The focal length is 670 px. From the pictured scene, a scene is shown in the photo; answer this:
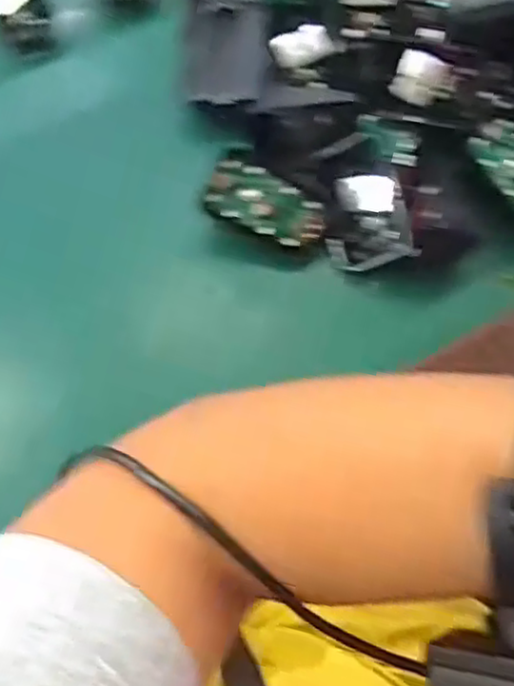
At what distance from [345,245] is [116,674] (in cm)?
27.1

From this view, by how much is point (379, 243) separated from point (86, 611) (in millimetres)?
267

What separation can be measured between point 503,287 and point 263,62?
8.17 inches

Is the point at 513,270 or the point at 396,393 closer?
the point at 396,393

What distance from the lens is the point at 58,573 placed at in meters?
0.179

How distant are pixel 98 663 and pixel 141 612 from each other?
0.052 ft

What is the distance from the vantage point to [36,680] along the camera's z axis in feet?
0.516

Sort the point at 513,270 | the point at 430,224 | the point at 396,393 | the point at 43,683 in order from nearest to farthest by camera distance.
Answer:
the point at 43,683, the point at 396,393, the point at 430,224, the point at 513,270

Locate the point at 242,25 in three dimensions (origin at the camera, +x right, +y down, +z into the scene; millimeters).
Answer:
(-10, -209, 424)

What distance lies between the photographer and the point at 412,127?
0.400 m

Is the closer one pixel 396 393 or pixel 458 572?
pixel 458 572

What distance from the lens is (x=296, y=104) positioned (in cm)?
38.1

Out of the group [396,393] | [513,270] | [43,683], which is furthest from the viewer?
[513,270]

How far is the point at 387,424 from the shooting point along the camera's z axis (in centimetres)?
19.0

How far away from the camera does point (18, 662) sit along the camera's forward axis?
0.160 metres

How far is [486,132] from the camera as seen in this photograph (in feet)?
1.252

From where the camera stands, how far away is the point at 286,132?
1.260 ft

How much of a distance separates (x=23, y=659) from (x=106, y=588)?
25 mm

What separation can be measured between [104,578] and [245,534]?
4.0cm

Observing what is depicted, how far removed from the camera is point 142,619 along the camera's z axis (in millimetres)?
175

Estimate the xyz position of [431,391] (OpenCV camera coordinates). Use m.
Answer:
(0.049, 0.013, 0.190)

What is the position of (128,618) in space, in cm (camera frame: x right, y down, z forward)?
(-3.3, 7.0, 17.3)

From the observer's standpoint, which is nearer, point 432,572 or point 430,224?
point 432,572
